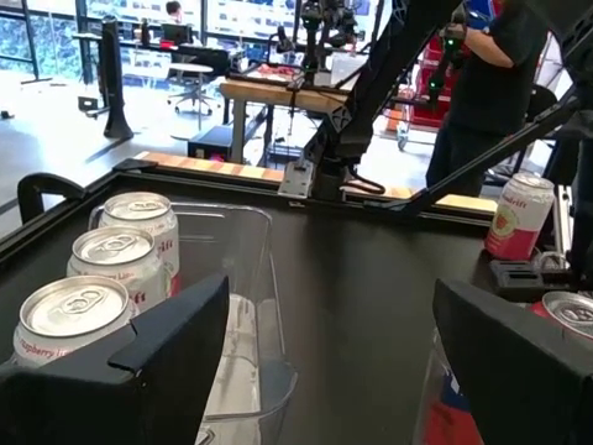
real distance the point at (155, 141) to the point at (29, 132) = 1.06 metres.
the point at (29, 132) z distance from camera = 3.38 metres.
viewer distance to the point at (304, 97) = 1.91 metres.
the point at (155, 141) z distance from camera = 3.46 metres.
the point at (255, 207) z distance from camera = 0.68 metres.
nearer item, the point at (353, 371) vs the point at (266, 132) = The point at (353, 371).
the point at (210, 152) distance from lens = 2.23 metres.
